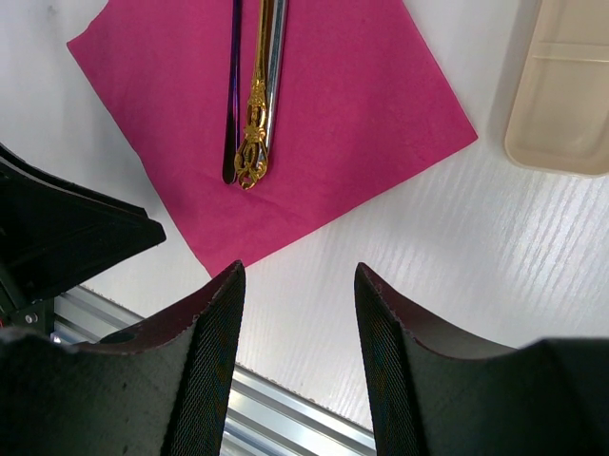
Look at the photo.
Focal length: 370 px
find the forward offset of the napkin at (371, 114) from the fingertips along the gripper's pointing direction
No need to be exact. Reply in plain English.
That'd be 0.10 meters.
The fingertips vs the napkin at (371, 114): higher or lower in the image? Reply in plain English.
In the image, the fingertips appear lower than the napkin at (371, 114).
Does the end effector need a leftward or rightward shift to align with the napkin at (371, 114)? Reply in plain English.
Easy: right.
